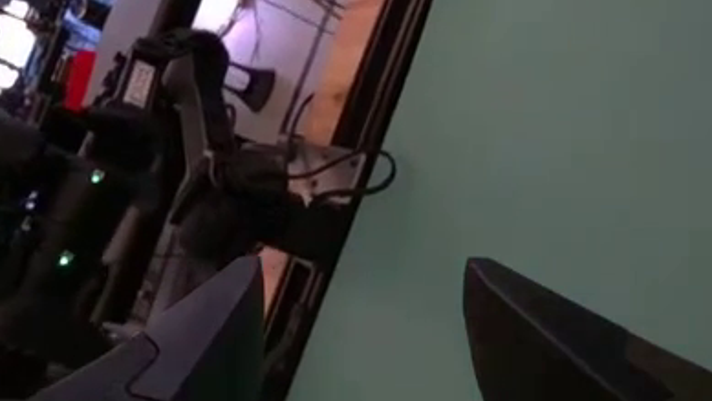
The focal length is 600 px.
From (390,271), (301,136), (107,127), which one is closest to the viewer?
(107,127)

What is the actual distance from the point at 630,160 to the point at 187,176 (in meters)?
0.307

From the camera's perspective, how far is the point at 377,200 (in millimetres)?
528

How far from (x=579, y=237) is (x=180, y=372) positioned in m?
0.339

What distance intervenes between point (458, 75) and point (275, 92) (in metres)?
2.507

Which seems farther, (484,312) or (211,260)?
(211,260)

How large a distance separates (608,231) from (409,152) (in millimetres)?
198

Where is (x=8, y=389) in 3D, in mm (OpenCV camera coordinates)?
(-190, 103, 314)

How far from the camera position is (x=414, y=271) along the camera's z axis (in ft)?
1.533

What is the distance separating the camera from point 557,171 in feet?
1.291

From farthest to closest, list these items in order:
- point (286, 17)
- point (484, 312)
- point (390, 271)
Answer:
point (286, 17) → point (390, 271) → point (484, 312)

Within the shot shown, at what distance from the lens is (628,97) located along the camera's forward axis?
37.0 centimetres

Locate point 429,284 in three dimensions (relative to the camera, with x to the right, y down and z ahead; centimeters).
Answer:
(5.4, 6.2, 45.1)

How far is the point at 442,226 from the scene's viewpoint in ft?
1.506

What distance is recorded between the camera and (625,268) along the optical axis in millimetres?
340

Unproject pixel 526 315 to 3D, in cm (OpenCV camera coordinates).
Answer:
(2.3, 1.6, 8.4)

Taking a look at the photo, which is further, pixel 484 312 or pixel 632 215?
pixel 632 215

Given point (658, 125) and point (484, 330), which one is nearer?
point (484, 330)

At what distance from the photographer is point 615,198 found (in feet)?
1.170

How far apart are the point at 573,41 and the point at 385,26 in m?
0.228

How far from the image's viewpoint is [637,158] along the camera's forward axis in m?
0.353

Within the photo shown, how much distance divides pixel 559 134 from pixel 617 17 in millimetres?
83

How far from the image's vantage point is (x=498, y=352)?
9.3 cm
